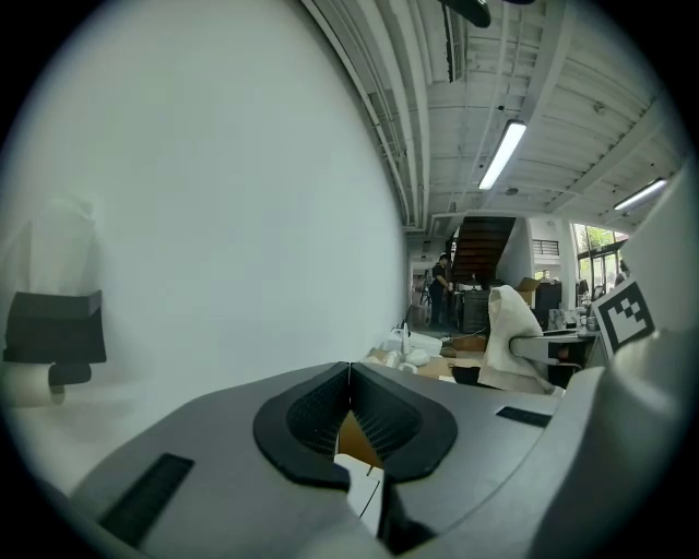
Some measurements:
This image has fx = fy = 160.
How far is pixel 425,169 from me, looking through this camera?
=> approx. 1.73 metres
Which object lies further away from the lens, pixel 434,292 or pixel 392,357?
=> pixel 434,292
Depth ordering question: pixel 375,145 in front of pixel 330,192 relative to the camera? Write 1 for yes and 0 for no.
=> 0
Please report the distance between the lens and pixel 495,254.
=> approx. 3.56 metres
